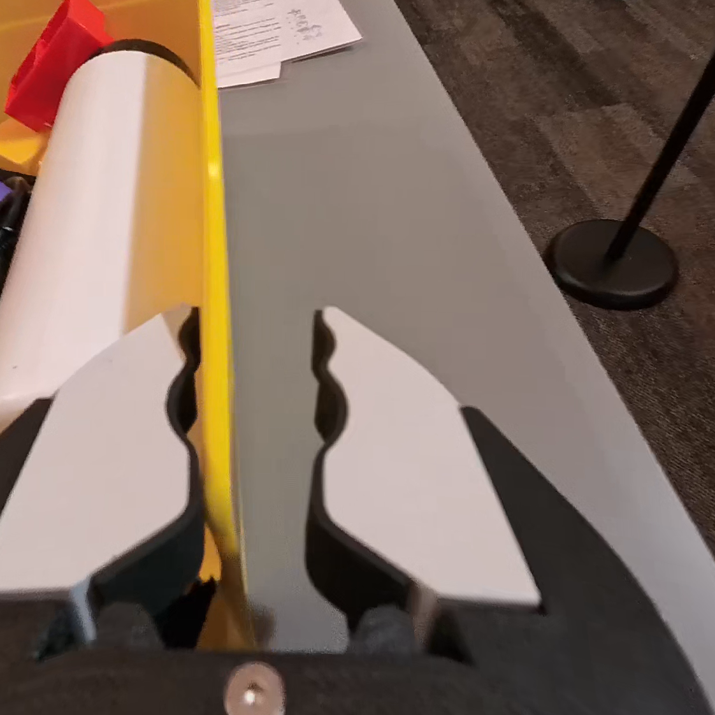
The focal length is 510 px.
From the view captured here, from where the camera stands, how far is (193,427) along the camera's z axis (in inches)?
4.40

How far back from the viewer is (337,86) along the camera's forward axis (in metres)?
0.331

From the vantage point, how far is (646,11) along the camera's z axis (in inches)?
72.31

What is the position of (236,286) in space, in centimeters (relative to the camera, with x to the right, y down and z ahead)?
(-5.9, -3.4, 23.5)

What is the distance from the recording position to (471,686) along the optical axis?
56 mm

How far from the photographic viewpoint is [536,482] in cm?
8.8

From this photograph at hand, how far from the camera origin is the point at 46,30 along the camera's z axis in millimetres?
220

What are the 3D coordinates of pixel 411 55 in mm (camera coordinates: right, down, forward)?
(32, -202, 350)

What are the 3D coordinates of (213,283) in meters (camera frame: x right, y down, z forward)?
(-0.035, -0.018, 0.117)

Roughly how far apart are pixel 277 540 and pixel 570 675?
0.124 m

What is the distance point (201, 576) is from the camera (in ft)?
0.357

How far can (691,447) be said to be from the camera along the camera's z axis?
1.000 metres

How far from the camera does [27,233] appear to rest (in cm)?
13.9
